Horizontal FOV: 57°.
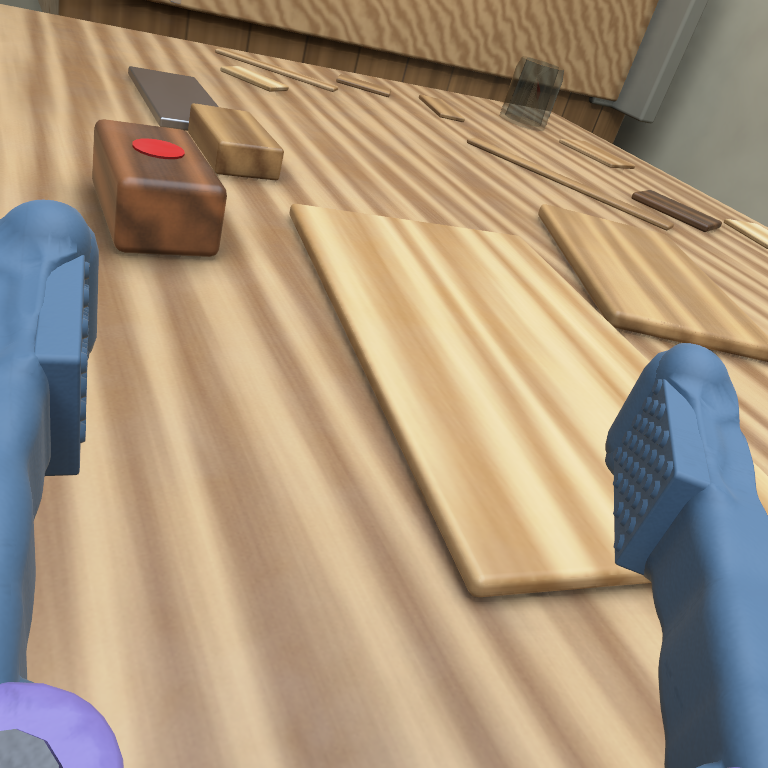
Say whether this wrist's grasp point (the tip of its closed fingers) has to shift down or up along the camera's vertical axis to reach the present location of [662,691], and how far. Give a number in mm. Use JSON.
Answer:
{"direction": "down", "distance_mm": 49}

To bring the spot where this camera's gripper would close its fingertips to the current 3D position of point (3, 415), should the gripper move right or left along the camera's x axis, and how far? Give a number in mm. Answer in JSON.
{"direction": "left", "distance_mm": 43}

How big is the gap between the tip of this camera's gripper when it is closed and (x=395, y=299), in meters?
0.427

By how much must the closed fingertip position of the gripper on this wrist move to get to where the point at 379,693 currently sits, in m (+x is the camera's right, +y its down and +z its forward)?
(-0.001, 0.132, 0.148)

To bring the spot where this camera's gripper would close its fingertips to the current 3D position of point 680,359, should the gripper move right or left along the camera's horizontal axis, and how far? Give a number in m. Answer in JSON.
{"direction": "right", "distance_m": 0.055}

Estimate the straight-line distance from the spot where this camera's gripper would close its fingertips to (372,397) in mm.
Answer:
325

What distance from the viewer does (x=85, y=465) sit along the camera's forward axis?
1.131 feet

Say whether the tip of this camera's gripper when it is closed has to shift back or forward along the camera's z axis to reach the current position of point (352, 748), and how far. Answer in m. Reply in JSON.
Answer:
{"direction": "forward", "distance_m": 0.126}

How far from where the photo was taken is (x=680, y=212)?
108.3 centimetres

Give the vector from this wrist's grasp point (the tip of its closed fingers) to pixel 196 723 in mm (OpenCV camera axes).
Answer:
(-66, 130, 119)

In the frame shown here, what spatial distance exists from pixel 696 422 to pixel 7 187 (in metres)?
0.604

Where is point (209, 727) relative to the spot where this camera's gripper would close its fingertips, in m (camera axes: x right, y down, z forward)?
(-0.061, 0.132, 0.119)

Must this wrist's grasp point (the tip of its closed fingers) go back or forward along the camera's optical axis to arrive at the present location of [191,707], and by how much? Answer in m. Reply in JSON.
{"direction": "forward", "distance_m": 0.124}

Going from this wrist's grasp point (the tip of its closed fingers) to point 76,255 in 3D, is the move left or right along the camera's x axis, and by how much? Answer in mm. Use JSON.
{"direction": "left", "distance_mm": 47}

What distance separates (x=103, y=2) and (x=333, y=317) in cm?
130.7

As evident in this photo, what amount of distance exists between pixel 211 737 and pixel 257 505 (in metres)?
0.120

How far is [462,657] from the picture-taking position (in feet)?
1.013

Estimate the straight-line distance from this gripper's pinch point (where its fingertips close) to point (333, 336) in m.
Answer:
0.380

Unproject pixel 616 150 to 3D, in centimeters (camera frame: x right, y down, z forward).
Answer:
(47.7, -47.9, 145.5)

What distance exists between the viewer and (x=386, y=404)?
0.439 meters
